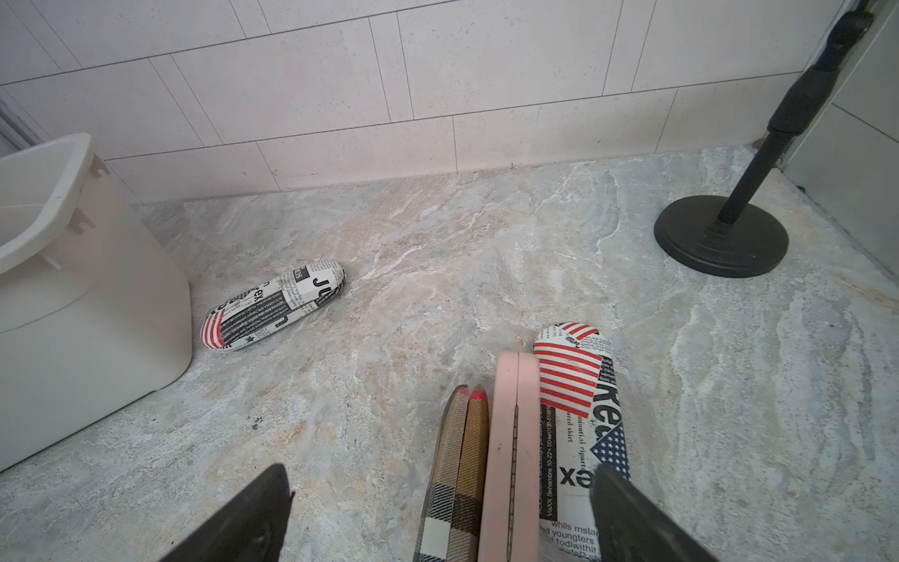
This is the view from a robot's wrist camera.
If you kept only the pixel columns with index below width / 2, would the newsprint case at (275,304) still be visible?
Yes

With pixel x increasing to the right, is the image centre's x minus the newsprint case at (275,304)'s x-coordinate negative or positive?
Positive

